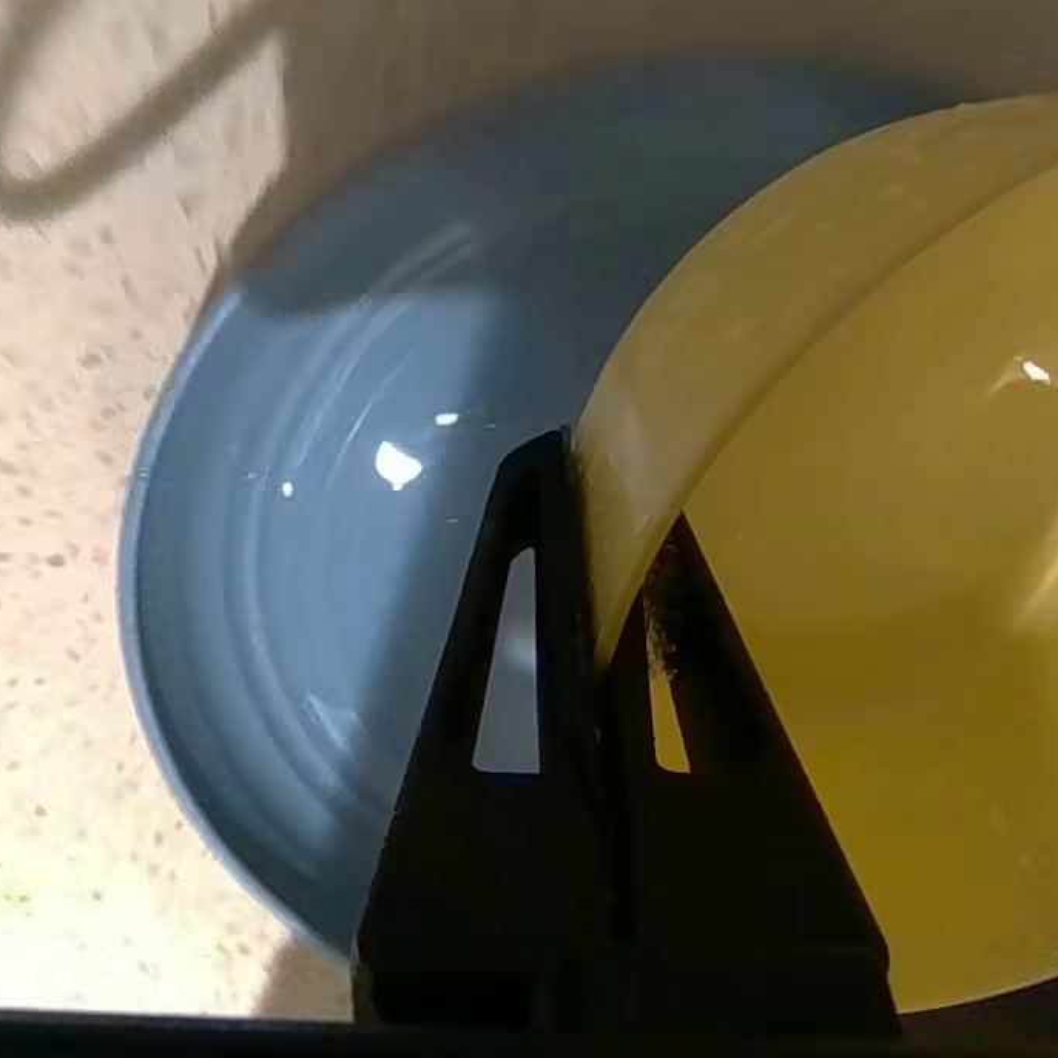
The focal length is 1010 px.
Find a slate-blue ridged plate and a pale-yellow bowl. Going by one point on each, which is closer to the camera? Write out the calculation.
Slate-blue ridged plate: pixel (315, 503), depth ≈ 19.7 cm
Pale-yellow bowl: pixel (1026, 566), depth ≈ 16.3 cm
Comparison: 16.3 < 19.7
Closer: pale-yellow bowl
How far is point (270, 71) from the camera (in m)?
0.160
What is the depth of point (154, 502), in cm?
18.0
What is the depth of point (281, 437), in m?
0.187
